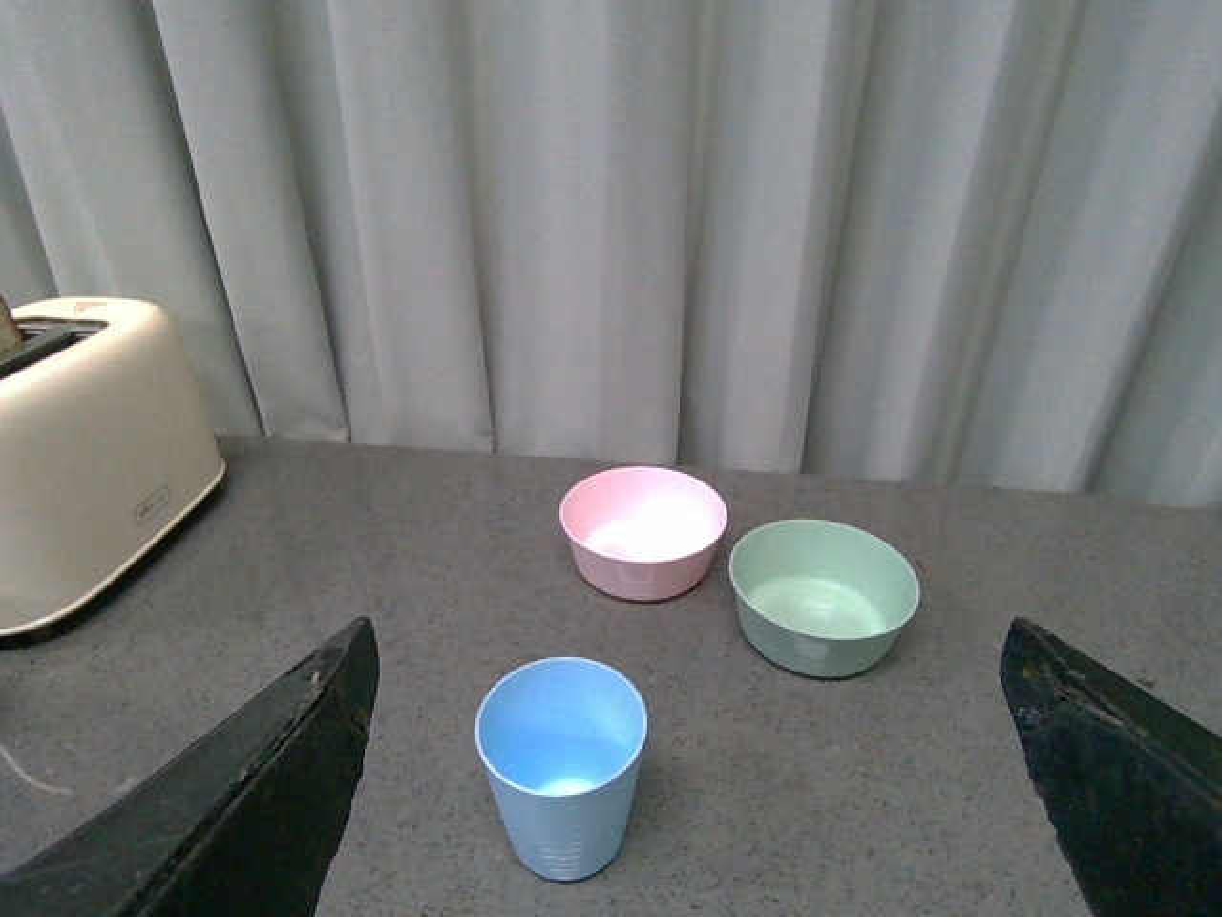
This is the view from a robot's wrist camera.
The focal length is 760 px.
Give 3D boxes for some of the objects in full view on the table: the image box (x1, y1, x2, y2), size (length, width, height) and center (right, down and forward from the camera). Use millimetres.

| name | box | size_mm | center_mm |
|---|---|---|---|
| blue cup | [475, 657, 647, 881] | [76, 74, 80] | [-21, 153, 360] |

